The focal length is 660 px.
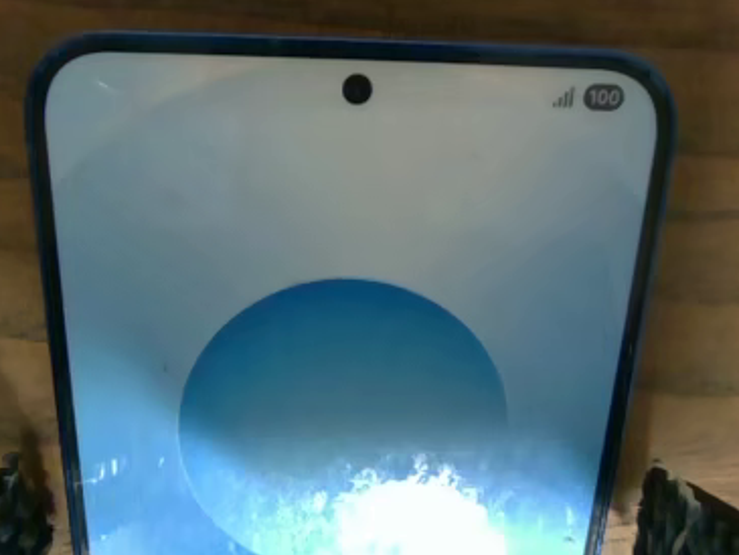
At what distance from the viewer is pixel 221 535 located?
0.089m

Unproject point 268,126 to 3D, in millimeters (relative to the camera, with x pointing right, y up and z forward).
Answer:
(-12, 17, 76)

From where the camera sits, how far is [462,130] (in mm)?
78

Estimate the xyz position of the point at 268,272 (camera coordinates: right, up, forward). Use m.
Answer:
(-0.012, 0.001, 0.079)

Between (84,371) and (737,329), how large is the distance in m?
0.091

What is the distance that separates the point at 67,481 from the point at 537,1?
0.286 ft

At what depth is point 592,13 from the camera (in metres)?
0.082

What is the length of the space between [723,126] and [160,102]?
7.2 centimetres

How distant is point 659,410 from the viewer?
0.326ft

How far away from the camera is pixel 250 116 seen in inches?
2.98

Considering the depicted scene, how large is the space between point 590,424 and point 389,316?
0.033 metres

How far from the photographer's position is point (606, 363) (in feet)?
0.290

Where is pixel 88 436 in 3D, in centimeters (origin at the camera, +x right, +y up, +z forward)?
(-3.7, -2.1, 8.4)

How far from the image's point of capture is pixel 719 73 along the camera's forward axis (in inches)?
3.38

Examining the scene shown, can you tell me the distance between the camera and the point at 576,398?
0.292 ft

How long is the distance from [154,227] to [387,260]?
2.8 cm

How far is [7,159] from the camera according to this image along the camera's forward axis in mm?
81

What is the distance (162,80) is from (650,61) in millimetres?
60
